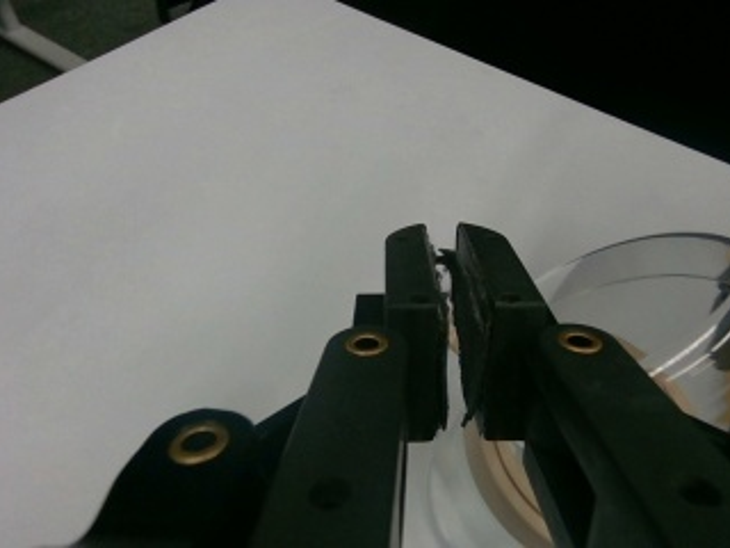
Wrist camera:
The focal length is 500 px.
Operator: Compare the depth of point column 138, row 176 and point column 662, row 129. Which is farther?
Robot: point column 662, row 129
Operator: Quick one: depth of point column 65, row 501, in cm?
Robot: about 21.7 cm
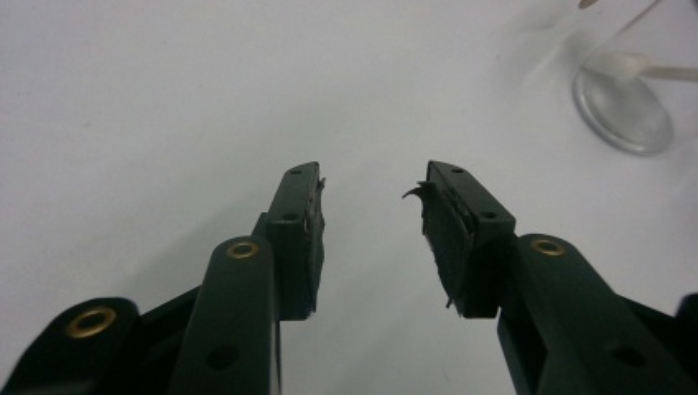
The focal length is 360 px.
Operator: Compare the depth of point column 104, row 188 and point column 632, row 153. Which is farther?
Robot: point column 632, row 153
Operator: Quick one: depth of point column 376, row 343, in cm?
Robot: about 15.5 cm
